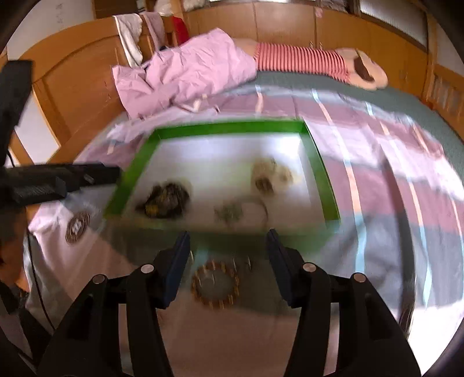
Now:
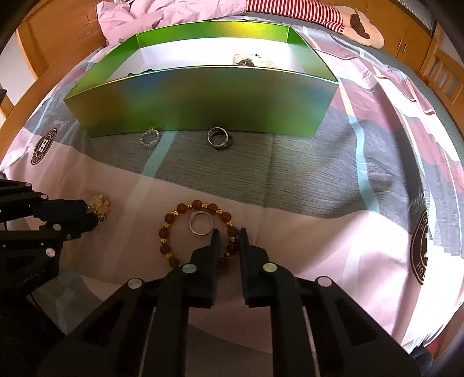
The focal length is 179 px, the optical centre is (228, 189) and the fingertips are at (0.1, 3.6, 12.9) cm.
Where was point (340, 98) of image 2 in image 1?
[349, 193]
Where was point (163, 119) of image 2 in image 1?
[196, 244]
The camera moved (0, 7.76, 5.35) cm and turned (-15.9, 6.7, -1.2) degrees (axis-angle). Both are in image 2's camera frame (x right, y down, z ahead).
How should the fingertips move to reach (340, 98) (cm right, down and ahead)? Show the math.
Same point in image 1: (349, 193)
Lens distortion: too large to triangulate
Estimated depth ≈ 20.3 cm
Right of the camera ≈ 16.7 cm
Down from the camera ≈ -13.6 cm
From the fingertips = (right, down, depth) - fingertips = (16.7, -13.6, 20.3) - (0.1, 3.6, 12.9) = (16.6, -17.2, 7.4) cm
Would the fingertips close on that exact spot? no
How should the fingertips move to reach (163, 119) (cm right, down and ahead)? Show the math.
Same point in image 1: (196, 244)
Lens distortion: too large to triangulate
Estimated depth ≈ 15.6 cm
Right of the camera ≈ -6.4 cm
Down from the camera ≈ -6.8 cm
From the fingertips = (right, down, depth) - fingertips = (-6.4, -6.8, 15.6) - (0.1, 3.6, 12.9) = (-6.5, -10.4, 2.7) cm
Would the fingertips close on that exact spot? no
